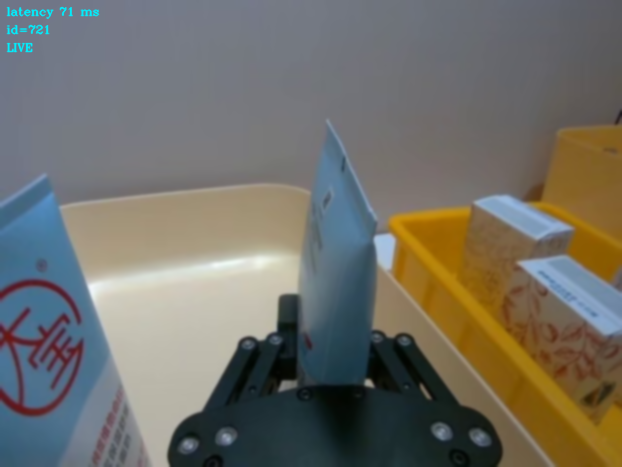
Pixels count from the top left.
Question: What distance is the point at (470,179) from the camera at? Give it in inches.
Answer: 18.2

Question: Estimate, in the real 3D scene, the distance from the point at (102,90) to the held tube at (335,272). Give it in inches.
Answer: 10.8

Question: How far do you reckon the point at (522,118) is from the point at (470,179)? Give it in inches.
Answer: 3.5

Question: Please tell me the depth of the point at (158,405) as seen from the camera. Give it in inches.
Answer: 9.8

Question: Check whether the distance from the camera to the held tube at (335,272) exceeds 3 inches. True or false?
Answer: True

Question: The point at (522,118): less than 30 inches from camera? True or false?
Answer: True

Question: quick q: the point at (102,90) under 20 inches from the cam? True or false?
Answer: True

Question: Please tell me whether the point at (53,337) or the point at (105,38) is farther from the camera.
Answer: point at (105,38)

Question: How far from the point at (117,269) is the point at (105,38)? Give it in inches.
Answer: 7.5

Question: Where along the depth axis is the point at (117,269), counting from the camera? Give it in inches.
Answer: 13.7

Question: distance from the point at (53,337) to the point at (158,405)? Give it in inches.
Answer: 6.2

